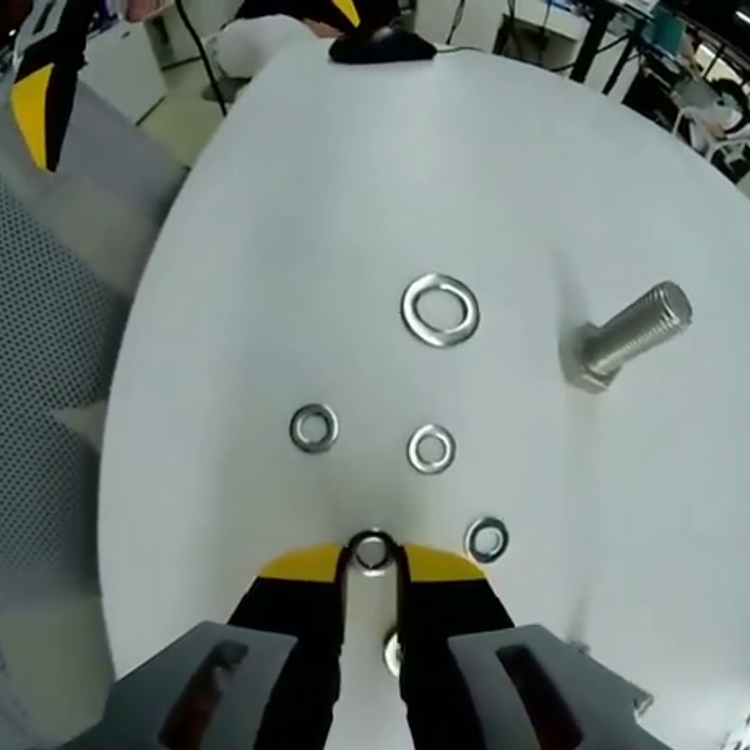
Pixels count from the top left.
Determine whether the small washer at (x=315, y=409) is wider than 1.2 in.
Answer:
No.
